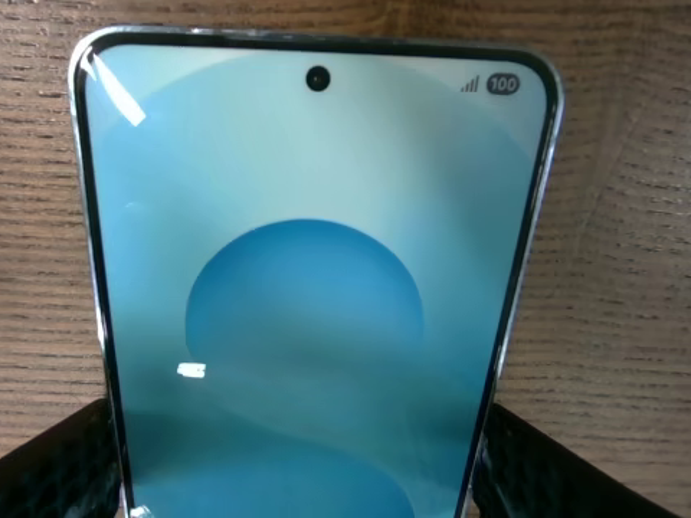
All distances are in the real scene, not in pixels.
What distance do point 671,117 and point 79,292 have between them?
108mm

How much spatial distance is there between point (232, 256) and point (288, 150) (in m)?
0.02

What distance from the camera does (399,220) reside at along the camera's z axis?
0.243 ft

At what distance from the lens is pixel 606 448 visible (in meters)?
0.11

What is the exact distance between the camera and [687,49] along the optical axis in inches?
3.08

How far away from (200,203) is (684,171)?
8.2 centimetres

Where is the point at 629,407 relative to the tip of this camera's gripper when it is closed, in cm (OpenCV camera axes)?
(6.9, -0.3, 0.8)

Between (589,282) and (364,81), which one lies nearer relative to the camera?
(364,81)

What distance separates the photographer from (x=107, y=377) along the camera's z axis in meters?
0.08

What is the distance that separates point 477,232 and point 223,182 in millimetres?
40

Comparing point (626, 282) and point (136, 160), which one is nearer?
point (136, 160)

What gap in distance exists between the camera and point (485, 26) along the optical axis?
0.07 meters

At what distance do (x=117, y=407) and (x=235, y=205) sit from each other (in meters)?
0.04

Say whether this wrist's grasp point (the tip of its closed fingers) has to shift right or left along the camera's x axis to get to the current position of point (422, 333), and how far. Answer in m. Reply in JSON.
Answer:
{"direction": "right", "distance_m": 0.023}

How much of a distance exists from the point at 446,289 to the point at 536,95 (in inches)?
1.26

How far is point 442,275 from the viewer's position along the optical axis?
0.08 meters

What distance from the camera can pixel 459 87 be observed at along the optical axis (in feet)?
0.22

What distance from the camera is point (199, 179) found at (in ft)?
0.23

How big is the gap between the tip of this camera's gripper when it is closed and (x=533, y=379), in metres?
0.05

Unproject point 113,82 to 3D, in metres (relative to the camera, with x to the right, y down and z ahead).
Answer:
(-0.033, -0.025, 0.063)

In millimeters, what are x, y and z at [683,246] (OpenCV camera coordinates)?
(61, -2, 90)

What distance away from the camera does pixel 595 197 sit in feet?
0.28

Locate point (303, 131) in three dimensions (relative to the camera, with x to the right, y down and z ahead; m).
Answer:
(-0.006, -0.019, 0.068)
